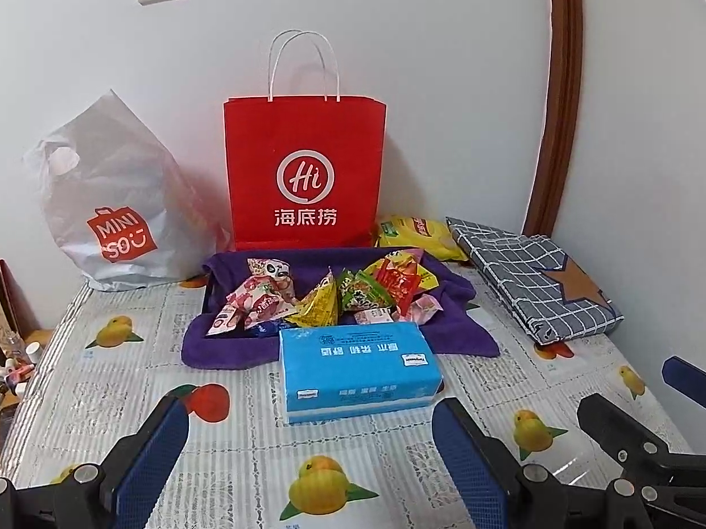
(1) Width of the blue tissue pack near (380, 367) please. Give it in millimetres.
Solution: 92 millimetres
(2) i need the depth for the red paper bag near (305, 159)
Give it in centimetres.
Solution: 47.0 centimetres
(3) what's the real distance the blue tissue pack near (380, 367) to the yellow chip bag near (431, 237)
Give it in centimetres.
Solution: 37.1 centimetres
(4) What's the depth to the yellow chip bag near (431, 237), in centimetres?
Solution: 60.6 centimetres
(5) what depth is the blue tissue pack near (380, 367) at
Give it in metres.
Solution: 0.324 metres
